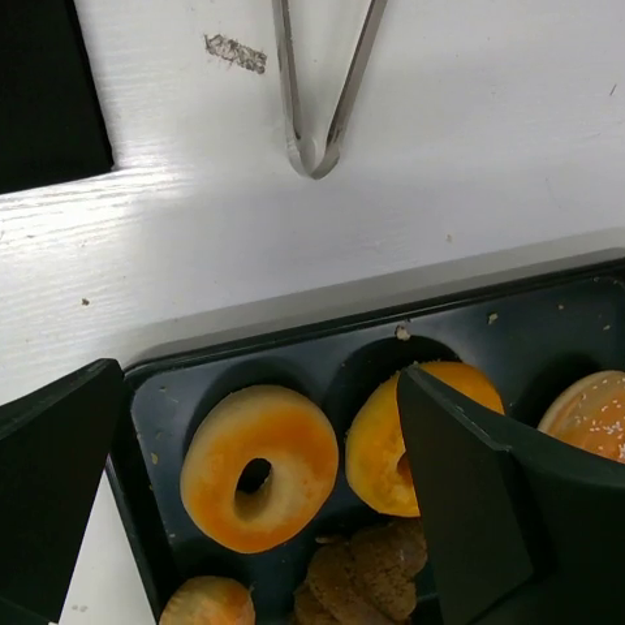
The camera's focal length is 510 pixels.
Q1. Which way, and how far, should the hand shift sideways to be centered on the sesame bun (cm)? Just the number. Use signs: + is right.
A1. +19.2

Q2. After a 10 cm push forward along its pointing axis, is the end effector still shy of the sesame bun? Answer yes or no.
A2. No.

